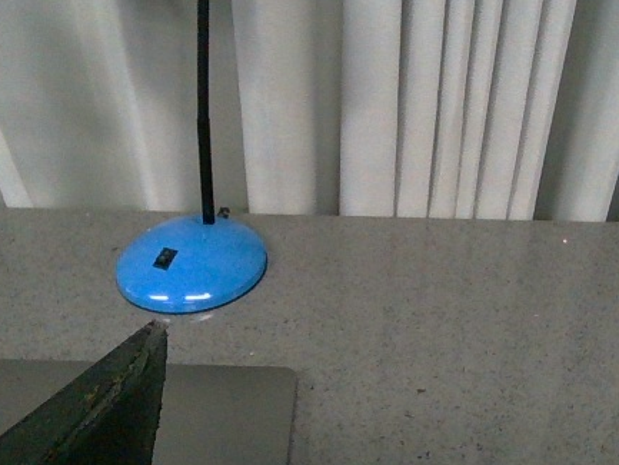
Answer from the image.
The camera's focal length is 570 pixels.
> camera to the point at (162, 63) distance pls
About 55.9 centimeters.
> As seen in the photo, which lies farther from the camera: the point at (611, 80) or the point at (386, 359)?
The point at (611, 80).
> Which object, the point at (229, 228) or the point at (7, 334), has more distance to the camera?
The point at (229, 228).
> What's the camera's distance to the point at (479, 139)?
About 56.1 centimeters.
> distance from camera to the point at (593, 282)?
About 51.4 centimeters.
